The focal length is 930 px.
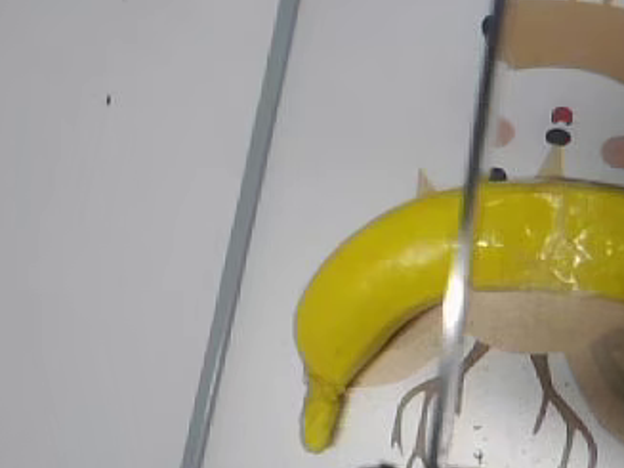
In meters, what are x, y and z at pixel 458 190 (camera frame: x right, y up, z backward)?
(0.047, 0.014, -0.299)

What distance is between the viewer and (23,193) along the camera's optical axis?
0.38m

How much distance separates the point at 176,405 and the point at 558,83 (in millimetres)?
176

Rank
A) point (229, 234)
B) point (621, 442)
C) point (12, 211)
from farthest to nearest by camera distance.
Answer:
point (12, 211) > point (229, 234) > point (621, 442)

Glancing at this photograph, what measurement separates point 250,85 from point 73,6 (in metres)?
0.08

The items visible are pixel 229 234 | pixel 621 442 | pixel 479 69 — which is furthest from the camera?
pixel 229 234

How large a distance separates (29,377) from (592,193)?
0.734ft

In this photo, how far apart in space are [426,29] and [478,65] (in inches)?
0.83

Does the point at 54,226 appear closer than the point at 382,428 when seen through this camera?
No

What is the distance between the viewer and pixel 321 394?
0.31 metres

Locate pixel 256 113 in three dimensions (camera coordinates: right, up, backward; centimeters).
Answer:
(-1.9, 4.2, -33.5)

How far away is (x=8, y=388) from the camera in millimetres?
374

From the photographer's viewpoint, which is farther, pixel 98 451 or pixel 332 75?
pixel 98 451

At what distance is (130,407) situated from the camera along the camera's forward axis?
35.4cm

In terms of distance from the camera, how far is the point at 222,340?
1.101 ft

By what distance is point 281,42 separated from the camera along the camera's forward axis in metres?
0.33

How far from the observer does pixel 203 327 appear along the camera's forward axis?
342mm

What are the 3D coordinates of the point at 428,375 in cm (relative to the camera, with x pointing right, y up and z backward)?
(3.9, -4.7, -30.8)

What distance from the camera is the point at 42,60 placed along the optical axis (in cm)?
37.5

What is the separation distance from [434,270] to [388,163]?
4.4 cm

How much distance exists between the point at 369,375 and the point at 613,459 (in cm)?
8.5

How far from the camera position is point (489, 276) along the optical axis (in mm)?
290

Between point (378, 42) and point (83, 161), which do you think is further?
point (83, 161)
